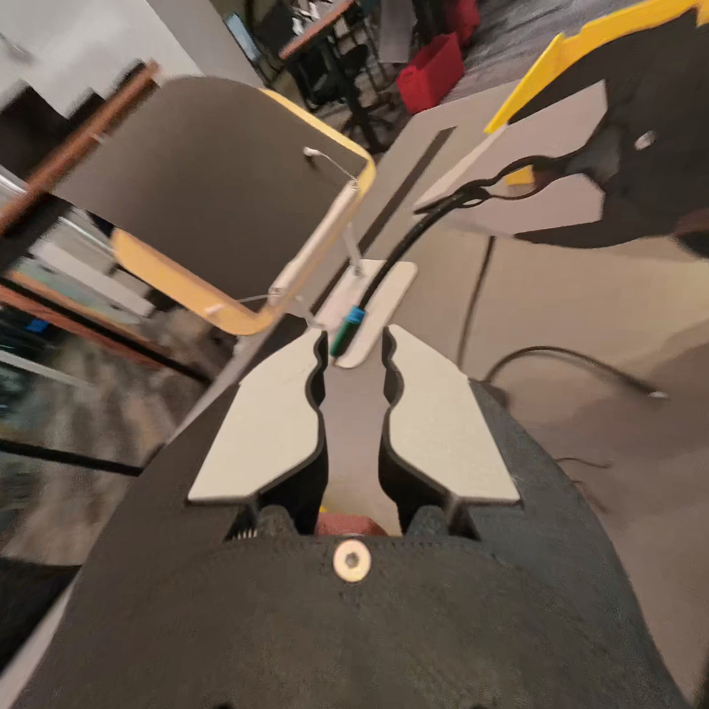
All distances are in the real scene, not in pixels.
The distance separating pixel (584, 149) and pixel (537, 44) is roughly 9.6 ft.
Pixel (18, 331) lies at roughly 14.5 ft from the camera.
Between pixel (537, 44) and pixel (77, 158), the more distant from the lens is pixel (537, 44).
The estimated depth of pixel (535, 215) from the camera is 0.6 ft.
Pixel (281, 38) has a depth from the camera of 7.1 ft.
